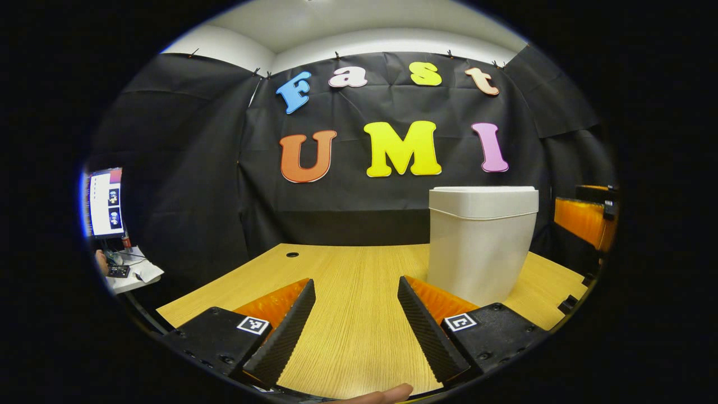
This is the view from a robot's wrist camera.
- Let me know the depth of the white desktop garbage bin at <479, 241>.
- About 20 centimetres.
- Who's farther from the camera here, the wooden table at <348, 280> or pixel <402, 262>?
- Pixel <402, 262>.
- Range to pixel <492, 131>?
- About 59 centimetres.
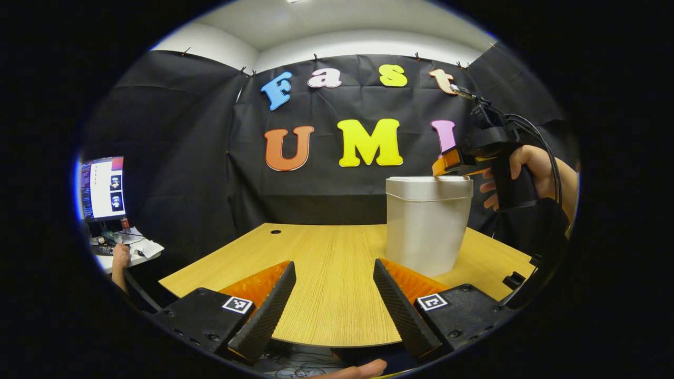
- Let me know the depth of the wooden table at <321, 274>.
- About 39 centimetres.
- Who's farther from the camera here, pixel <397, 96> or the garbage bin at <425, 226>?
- Pixel <397, 96>.
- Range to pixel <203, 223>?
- About 67 centimetres.
